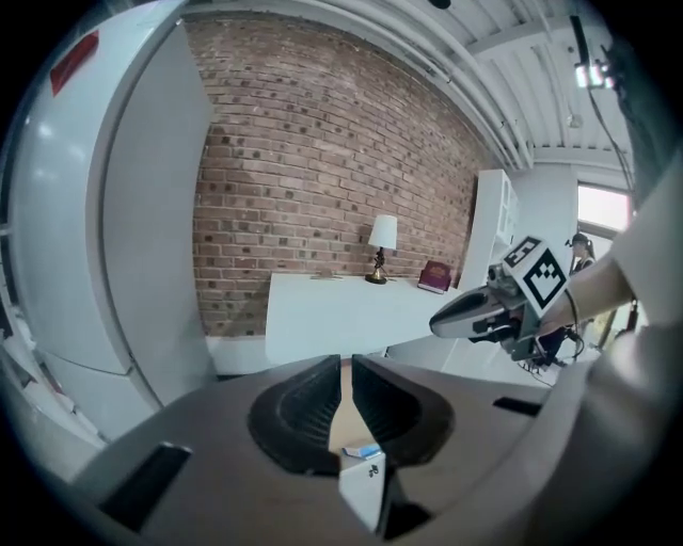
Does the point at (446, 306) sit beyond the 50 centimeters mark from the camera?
nope

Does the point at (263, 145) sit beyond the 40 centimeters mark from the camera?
yep

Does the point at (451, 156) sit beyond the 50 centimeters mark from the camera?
yep

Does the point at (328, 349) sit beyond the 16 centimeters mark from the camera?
yep

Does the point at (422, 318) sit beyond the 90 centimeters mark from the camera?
nope

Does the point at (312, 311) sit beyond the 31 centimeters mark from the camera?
yep

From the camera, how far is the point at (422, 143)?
Roughly 92 centimeters from the viewpoint.

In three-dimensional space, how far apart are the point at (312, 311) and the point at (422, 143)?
135 centimeters

